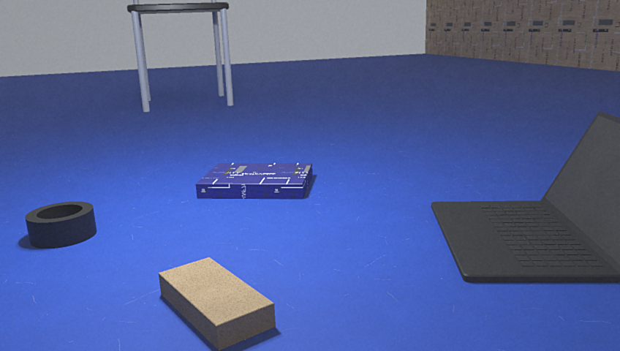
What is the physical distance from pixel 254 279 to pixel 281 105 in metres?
1.71

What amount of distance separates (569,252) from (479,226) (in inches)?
6.06

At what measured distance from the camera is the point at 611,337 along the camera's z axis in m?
0.61

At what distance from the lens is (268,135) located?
1.78 meters

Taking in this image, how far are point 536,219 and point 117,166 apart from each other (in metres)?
1.06

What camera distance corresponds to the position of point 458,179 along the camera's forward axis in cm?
121.8

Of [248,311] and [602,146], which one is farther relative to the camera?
[602,146]

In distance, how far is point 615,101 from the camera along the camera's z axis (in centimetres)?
220.5

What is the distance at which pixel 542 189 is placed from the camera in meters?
1.13

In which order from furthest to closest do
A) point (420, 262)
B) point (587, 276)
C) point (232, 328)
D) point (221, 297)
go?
point (420, 262), point (587, 276), point (221, 297), point (232, 328)

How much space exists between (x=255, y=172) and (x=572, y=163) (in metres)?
0.65

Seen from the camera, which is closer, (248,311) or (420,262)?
(248,311)

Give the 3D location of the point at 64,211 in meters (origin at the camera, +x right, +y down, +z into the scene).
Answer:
(-0.459, 0.068, 0.992)

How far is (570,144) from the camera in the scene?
1507 millimetres

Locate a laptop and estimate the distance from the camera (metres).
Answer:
(548, 225), 0.900 metres

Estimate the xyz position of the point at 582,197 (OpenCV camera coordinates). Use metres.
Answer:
(0.460, 0.036, 0.896)

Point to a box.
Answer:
(255,181)

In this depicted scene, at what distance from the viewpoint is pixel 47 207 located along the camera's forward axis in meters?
0.98

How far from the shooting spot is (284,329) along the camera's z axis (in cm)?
64.6
